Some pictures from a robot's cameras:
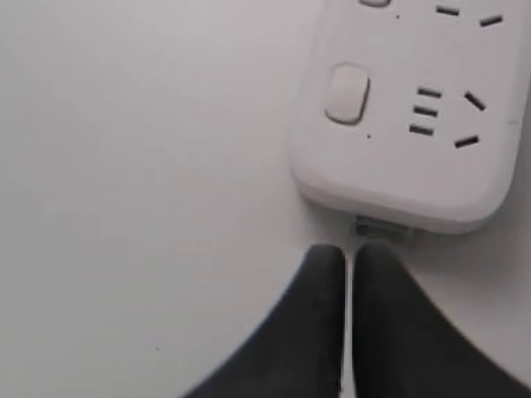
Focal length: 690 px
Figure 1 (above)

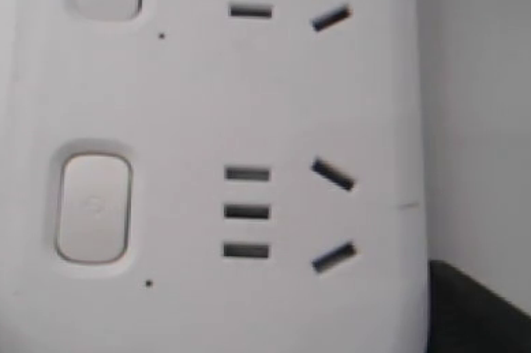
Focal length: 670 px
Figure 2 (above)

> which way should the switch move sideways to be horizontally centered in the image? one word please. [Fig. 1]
left
